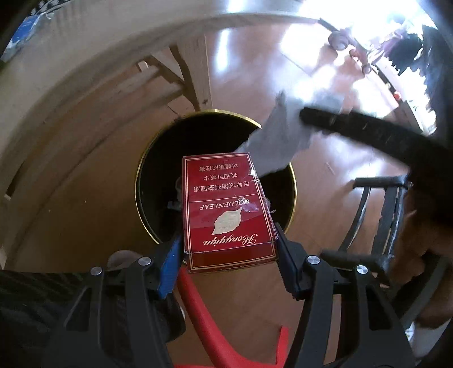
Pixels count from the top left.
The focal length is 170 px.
Bucketing x into two bins where bin 0 is the right half, which does the part of the round black bin at (158, 170) fall in, column 0 or column 1?
a) column 1
b) column 0
a
Would the round black bin at (158, 170) be on the right or left hand side of a person facing the camera head-on?
a) left
b) right
b
